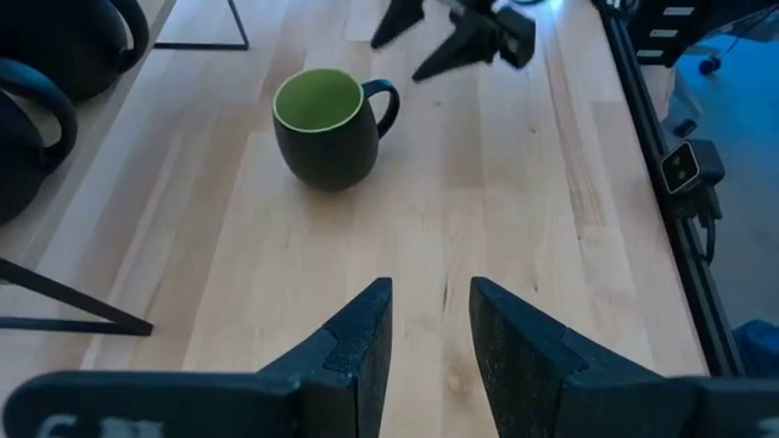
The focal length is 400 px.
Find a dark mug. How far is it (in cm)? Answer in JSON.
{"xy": [329, 132], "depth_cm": 34.2}
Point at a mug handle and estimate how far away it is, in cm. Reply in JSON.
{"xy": [380, 85], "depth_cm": 41.1}
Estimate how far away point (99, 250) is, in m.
0.41
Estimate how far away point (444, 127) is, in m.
0.48
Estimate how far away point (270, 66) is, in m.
0.54
